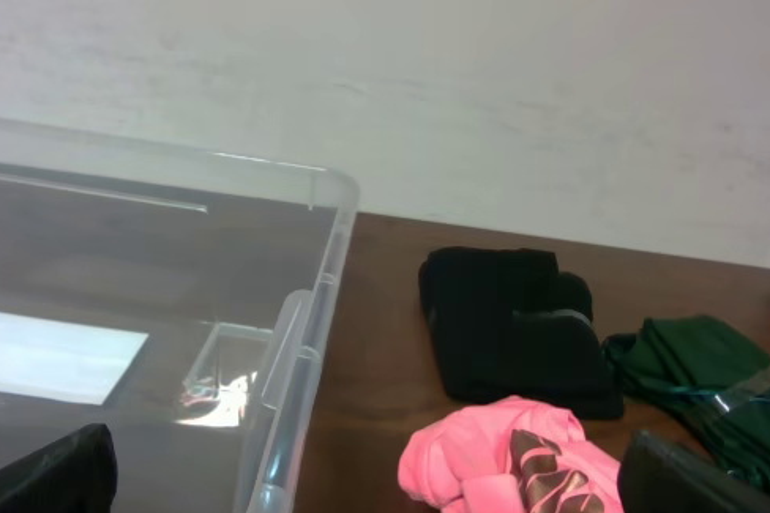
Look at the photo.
| TCP approach distance the pink garment at column 456, row 475 | 11.9 centimetres |
| the container at column 152, row 250 along-axis offset from the jaw tips | 26.6 centimetres |
| remaining stroke from the fingertips to the black cloth at column 505, row 307 | 28.6 centimetres |
| sideways offset of the pink garment at column 456, row 475 from fingertips | 4.4 centimetres to the right |
| the black cloth at column 505, row 307 lateral displacement relative to the gripper | 10.7 centimetres to the right |
